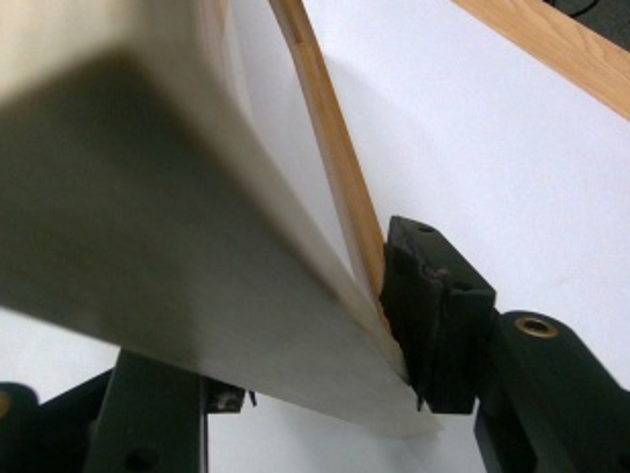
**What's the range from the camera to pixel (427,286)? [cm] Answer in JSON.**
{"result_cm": 8.3}

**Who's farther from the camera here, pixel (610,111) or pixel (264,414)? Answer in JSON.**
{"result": "pixel (610,111)"}

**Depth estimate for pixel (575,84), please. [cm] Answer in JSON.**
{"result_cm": 33.9}

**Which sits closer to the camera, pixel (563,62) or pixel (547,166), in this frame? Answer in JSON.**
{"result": "pixel (547,166)"}

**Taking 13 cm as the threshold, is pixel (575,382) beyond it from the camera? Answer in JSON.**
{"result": false}

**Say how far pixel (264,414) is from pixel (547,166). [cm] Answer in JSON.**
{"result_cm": 21.4}

